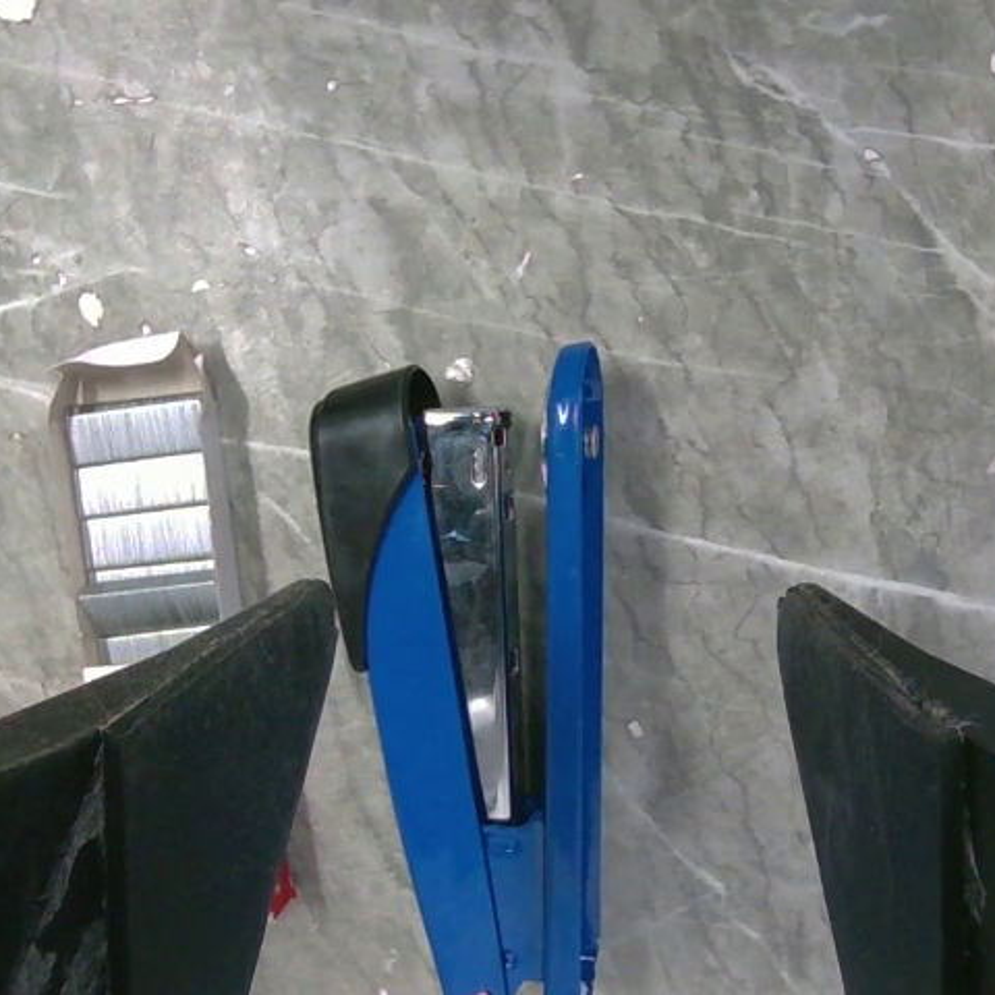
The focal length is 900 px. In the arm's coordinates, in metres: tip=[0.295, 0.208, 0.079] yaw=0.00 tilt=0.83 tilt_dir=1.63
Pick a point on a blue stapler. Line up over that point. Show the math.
Blue stapler: pixel (490, 716)
Going straight down, the gripper lands at: (571, 577)
Gap right in the picture ≈ -0.019 m
Gap up in the picture ≈ -0.033 m
Picture right, in the arm's axes = (cos(yaw), sin(yaw)) = (cos(0.00), sin(0.00)) = (1.000, 0.000)
Picture up, in the arm's axes = (-sin(yaw), cos(yaw)) = (0.000, 1.000)
Move = gap right * picture right + gap up * picture up = -0.019 * (1.000, 0.000) + (-0.033) * (0.000, 1.000) = (-0.019, -0.033) m
Target = tip + move = (0.295, 0.208) + (-0.019, -0.033) = (0.276, 0.175) m
Distance to move = sqrt((-0.019)^2 + (-0.033)^2) = 0.038 m
Lined up before the move (within 0.02 m)? 0.038 >= 0.02, so no
